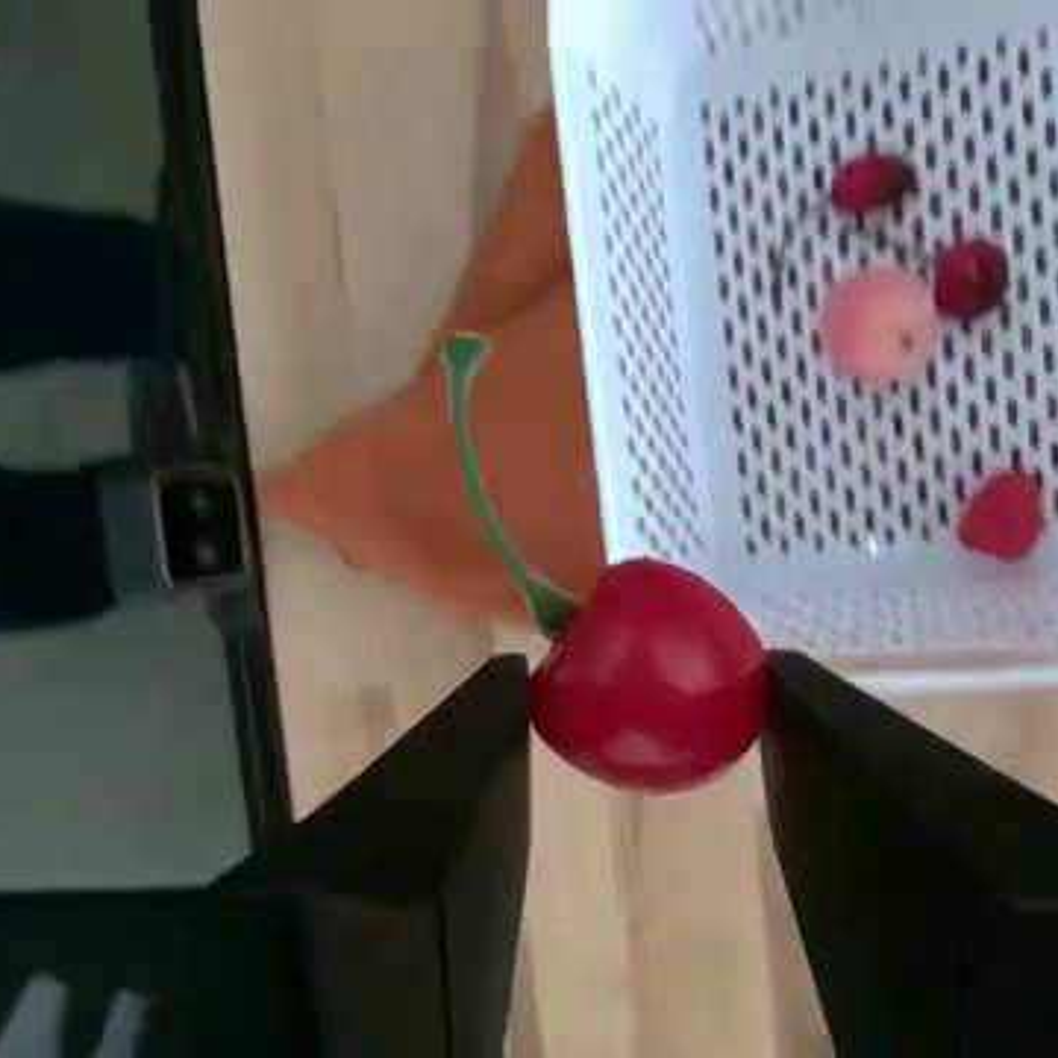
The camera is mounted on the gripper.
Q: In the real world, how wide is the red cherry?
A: 23mm
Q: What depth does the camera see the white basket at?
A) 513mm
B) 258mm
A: B
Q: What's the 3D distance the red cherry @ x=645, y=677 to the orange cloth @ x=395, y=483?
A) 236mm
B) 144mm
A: A
